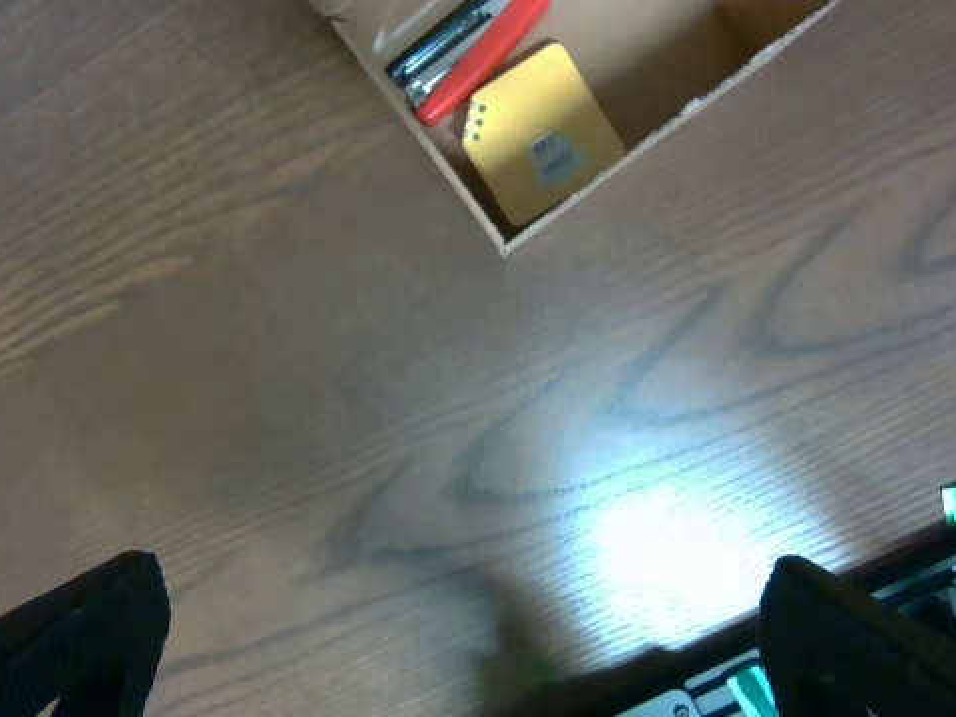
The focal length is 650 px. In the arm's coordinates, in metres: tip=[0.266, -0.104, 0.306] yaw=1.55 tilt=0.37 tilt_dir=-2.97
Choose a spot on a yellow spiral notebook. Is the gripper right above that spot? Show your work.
Yellow spiral notebook: pixel (542, 142)
Going straight down, the gripper lands at: (492, 367)
Offset right in the image ~ 0.028 m
Offset up in the image ~ 0.136 m
Image right, in the arm's axes = (cos(yaw), sin(yaw)) = (cos(1.55), sin(1.55)) = (0.021, 1.000)
Image up, in the arm's axes = (-sin(yaw), cos(yaw)) = (-1.000, 0.021)
Move = offset right * image right + offset up * image up = 0.028 * (0.021, 1.000) + 0.136 * (-1.000, 0.021) = (-0.135, 0.031) m
Goal = tip + move = (0.266, -0.104) + (-0.135, 0.031) = (0.131, -0.073) m
Length of the move = sqrt((-0.135)**2 + 0.031**2) = 0.139 m
Lined up (within 0.02 m)? 0.139 >= 0.02, so no
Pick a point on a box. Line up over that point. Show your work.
Box: pixel (662, 50)
Going straight down, the gripper lands at: (492, 367)
Offset right in the image ~ 0.098 m
Offset up in the image ~ 0.190 m
Image right, in the arm's axes = (cos(yaw), sin(yaw)) = (cos(1.55), sin(1.55)) = (0.021, 1.000)
Image up, in the arm's axes = (-sin(yaw), cos(yaw)) = (-1.000, 0.021)
Move = offset right * image right + offset up * image up = 0.098 * (0.021, 1.000) + 0.190 * (-1.000, 0.021) = (-0.188, 0.102) m
Goal = tip + move = (0.266, -0.104) + (-0.188, 0.102) = (0.078, -0.002) m
Length of the move = sqrt((-0.188)**2 + 0.102**2) = 0.214 m
Lined up before the move (within 0.02 m)? 0.214 >= 0.02, so no
